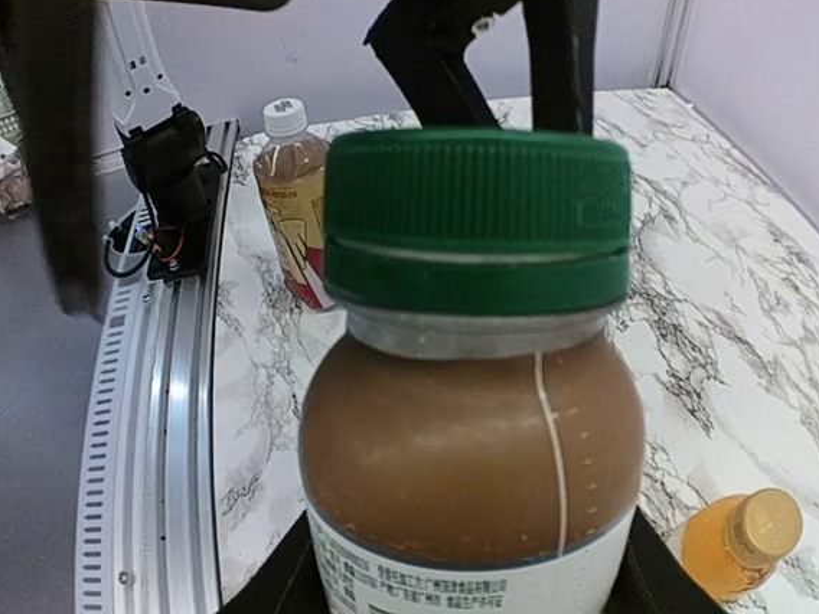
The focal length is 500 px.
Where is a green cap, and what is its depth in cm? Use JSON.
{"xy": [453, 221], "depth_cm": 4.8}
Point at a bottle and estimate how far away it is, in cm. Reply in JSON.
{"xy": [733, 545], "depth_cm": 19.7}
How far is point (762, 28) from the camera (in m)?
0.560
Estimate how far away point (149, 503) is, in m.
0.306
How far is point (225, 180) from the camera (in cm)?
58.0
